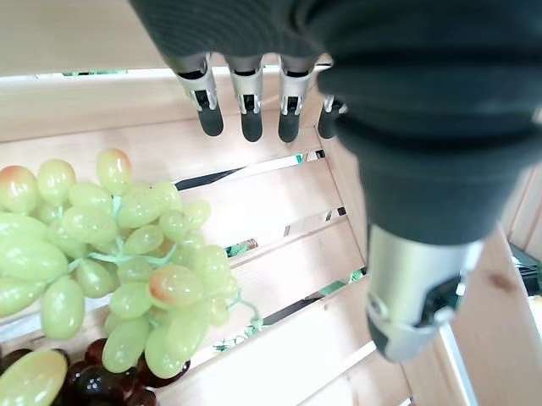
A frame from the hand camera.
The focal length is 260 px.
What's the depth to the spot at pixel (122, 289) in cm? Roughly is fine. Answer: I'd estimate 14 cm.
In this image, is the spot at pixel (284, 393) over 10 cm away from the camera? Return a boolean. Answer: true
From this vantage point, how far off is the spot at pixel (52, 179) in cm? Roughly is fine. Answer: That's 15 cm.
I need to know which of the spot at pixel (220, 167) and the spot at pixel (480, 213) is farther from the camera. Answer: The spot at pixel (220, 167) is farther.
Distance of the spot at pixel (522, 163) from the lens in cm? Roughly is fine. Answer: Close to 6 cm.
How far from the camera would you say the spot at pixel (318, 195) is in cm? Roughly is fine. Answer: I'd say 28 cm.
